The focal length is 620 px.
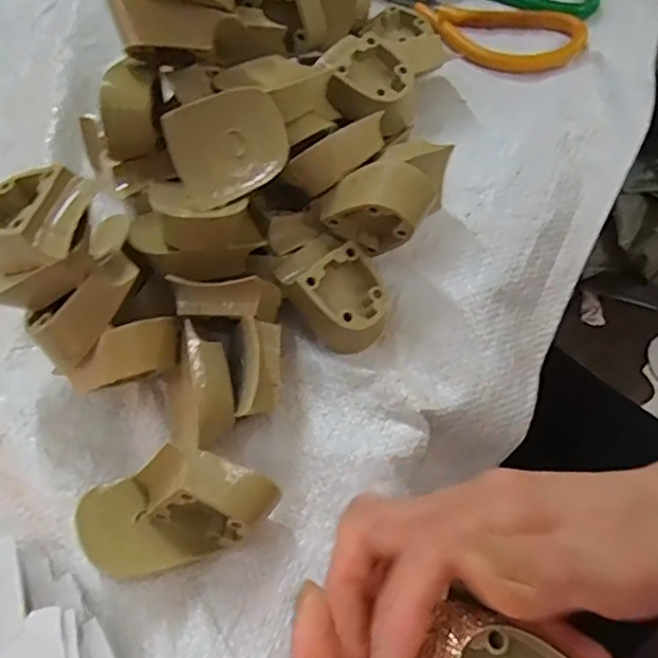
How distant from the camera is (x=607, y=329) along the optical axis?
1.077 meters

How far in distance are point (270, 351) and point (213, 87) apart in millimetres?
126

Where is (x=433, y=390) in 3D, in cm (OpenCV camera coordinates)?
(5.0, 2.9, 29.3)

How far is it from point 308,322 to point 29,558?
160mm

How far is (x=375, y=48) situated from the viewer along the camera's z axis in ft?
1.084

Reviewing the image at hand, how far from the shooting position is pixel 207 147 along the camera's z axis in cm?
25.7

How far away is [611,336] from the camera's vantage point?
1.071m

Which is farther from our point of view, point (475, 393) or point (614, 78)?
point (614, 78)

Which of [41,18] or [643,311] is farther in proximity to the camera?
[643,311]

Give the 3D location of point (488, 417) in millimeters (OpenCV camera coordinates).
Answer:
(78, 43, 302)

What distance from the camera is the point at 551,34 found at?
0.393 metres

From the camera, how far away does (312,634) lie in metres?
0.182

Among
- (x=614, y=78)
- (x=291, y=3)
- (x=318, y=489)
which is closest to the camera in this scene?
(x=318, y=489)

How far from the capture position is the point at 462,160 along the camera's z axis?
1.158 feet

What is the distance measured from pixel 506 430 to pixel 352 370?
0.276ft

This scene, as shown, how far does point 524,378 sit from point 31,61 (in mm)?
361

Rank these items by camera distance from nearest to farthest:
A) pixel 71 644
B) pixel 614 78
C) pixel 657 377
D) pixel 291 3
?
pixel 71 644, pixel 291 3, pixel 614 78, pixel 657 377

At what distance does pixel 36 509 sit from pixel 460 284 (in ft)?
0.744

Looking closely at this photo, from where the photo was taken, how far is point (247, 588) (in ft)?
0.838

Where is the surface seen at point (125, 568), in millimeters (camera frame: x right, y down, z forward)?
(-78, 91, 235)

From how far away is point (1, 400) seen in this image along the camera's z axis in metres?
0.295

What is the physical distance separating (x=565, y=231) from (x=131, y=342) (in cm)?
24.7

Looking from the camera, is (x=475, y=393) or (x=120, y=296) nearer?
(x=120, y=296)
